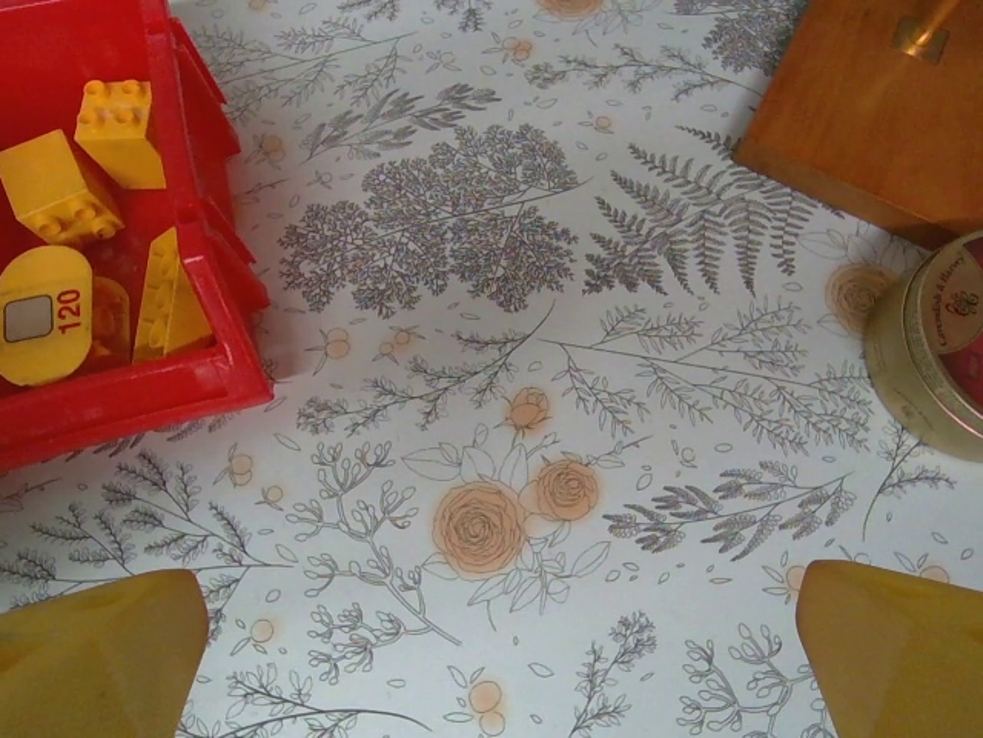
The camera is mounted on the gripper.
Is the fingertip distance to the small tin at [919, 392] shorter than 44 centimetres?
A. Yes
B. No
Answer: A
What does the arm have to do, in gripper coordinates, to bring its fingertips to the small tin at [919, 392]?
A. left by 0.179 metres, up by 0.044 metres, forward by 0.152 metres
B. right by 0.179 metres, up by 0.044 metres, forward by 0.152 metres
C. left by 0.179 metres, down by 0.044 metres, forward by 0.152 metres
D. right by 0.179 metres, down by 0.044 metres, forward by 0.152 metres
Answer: D
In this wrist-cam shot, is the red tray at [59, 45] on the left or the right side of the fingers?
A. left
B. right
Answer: A
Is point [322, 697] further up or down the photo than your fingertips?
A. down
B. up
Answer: A
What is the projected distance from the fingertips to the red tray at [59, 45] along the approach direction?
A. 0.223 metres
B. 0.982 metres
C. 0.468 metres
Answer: A
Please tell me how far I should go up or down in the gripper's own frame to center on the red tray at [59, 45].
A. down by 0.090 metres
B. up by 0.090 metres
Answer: B
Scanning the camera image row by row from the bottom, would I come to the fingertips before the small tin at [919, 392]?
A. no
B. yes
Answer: B
